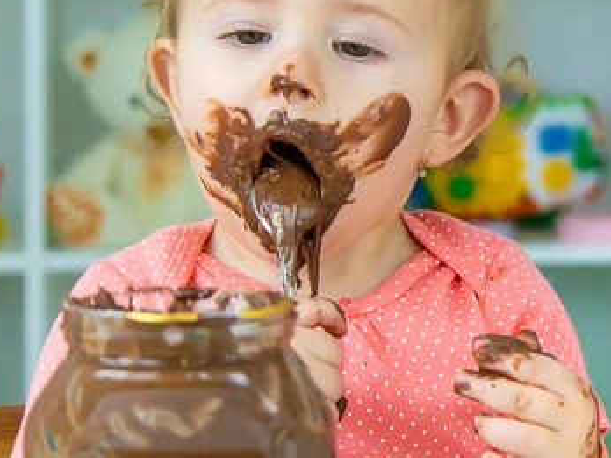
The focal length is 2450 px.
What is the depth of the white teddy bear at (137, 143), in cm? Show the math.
Edge pixels: (137, 12), (135, 241)
Physical size ≈ 19.6 cm
Size in the image = √((137 − 135)² + (241 − 12)²) = 229 px
Distance = focal length × physical size ÷ size in the image = 2450 × 19.6 ÷ 229 = 209.7 cm
